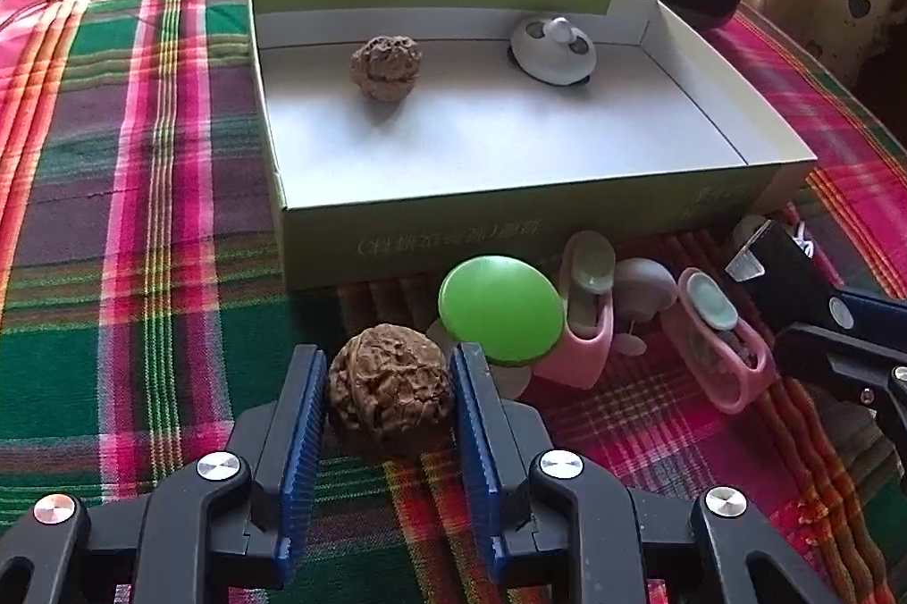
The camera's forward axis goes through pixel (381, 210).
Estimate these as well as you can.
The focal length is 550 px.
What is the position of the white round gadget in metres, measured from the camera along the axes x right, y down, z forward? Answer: (0.084, -0.086, 0.258)
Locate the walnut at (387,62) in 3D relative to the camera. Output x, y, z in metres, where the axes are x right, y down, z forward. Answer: (0.001, -0.064, 0.217)
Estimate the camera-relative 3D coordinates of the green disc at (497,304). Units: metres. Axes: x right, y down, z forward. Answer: (0.028, 0.021, 0.136)
